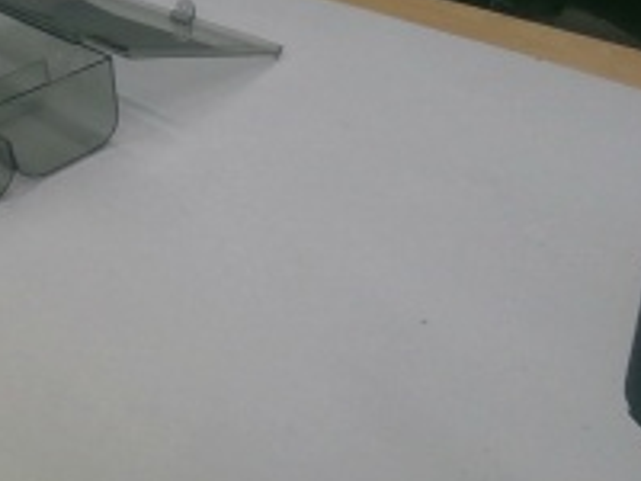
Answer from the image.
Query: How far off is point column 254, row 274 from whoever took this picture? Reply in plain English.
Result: The distance between the lens and point column 254, row 274 is 270 millimetres.
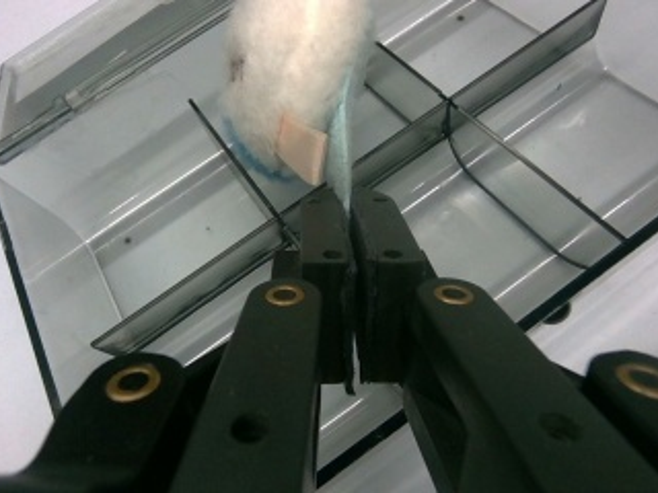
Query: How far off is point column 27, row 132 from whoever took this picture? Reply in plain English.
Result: The distance between the lens and point column 27, row 132 is 129 millimetres.
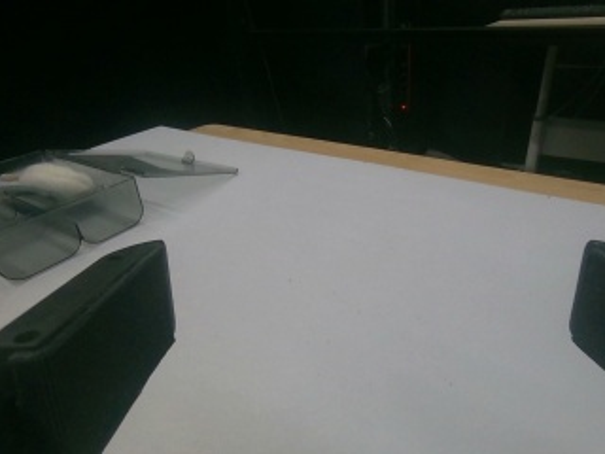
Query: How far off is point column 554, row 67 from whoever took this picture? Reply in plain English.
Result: The distance between the lens and point column 554, row 67 is 1412 millimetres.
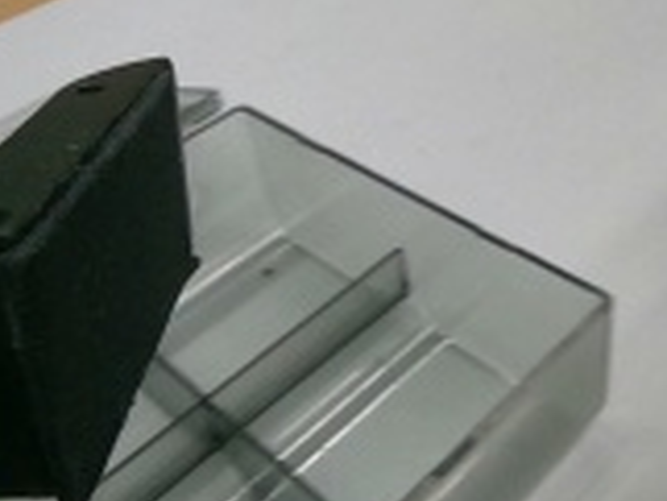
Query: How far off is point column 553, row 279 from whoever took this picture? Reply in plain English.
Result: The distance between the lens and point column 553, row 279 is 184 millimetres.
